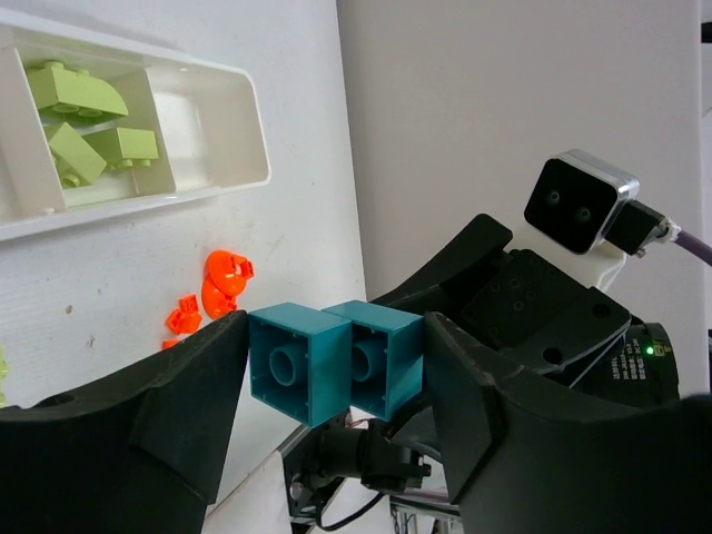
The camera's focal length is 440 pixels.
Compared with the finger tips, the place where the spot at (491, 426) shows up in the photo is lower.
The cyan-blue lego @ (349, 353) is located 1.3 cm from the end effector's fingertips.
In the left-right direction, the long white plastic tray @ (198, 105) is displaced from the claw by 13.9 cm left.
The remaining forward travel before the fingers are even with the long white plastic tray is 28.5 cm.
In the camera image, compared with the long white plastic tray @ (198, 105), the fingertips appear lower.
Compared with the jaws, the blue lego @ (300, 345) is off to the left.
